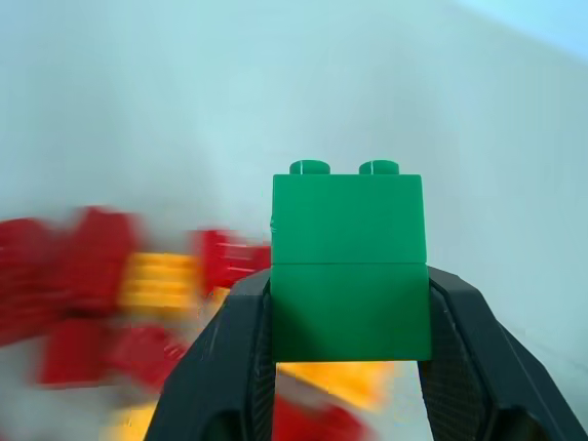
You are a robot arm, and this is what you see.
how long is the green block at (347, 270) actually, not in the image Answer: 31 mm
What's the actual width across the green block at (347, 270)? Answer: 19 mm
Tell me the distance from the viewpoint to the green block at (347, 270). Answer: 83 mm
